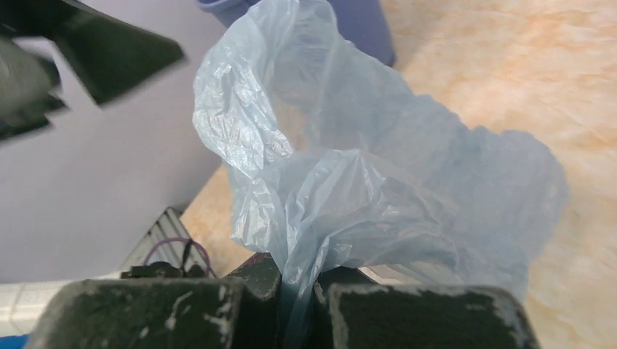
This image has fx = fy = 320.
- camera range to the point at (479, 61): 473 millimetres
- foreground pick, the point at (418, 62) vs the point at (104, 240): the point at (418, 62)
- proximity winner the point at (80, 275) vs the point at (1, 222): the point at (1, 222)
